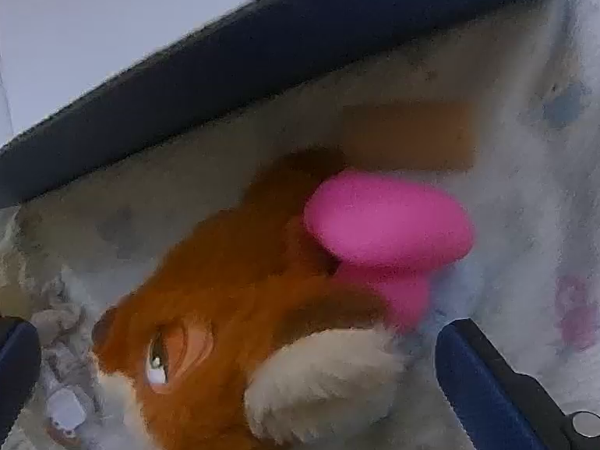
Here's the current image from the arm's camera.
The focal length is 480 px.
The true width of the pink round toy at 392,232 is three centimetres.
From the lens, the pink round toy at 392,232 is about eleven centimetres away.
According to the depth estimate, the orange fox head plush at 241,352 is twelve centimetres from the camera.
